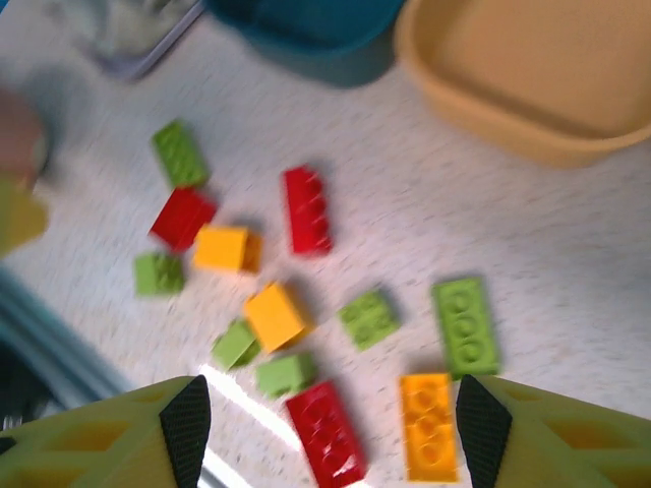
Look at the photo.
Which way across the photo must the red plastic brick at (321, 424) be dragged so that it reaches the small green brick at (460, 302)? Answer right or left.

Right.

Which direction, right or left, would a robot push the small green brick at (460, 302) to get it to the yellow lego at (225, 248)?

Left.

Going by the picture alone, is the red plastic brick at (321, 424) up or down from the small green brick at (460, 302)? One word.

Down.

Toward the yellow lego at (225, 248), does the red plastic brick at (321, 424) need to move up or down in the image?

Up.

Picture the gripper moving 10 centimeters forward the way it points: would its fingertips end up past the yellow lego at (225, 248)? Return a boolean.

False

